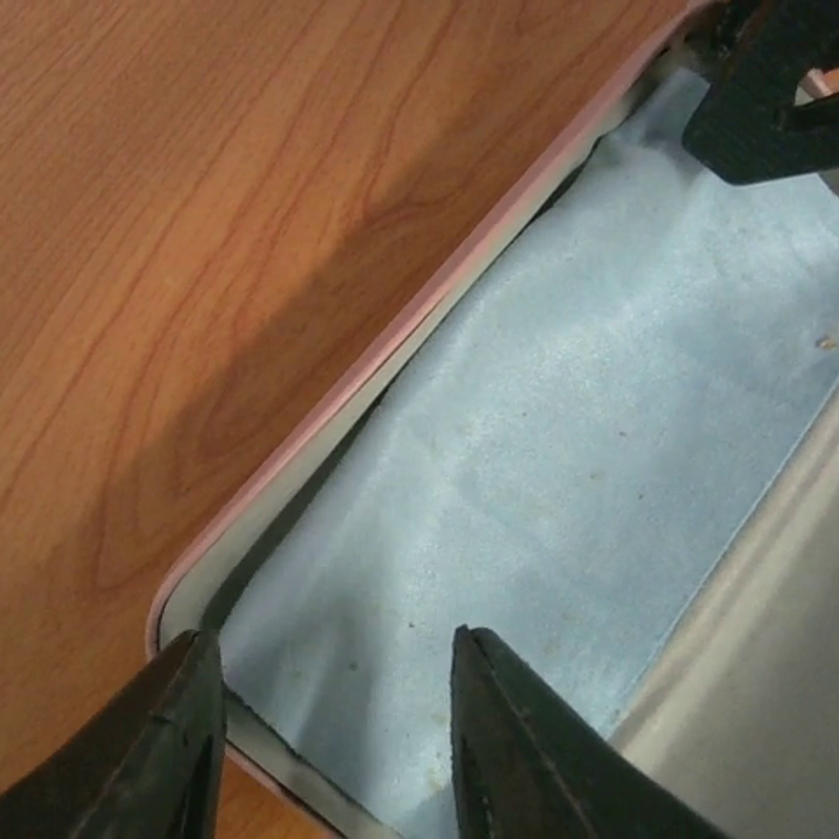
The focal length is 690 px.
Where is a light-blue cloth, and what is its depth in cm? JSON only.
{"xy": [554, 472], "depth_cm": 12.3}
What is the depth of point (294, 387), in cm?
14.8
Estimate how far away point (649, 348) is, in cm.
13.0
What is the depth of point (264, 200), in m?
0.161
